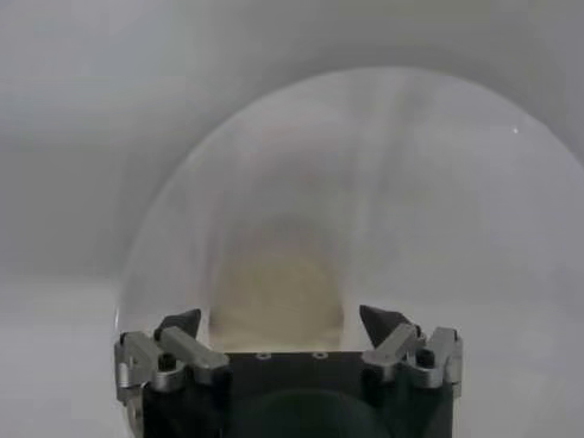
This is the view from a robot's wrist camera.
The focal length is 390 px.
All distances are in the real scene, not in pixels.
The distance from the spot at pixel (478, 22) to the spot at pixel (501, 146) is 86 mm.
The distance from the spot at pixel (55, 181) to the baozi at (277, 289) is 147 mm.
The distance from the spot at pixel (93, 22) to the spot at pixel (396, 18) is 186 mm.
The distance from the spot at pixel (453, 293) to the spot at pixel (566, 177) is 98 mm.
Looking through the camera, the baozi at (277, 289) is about 238 mm away.
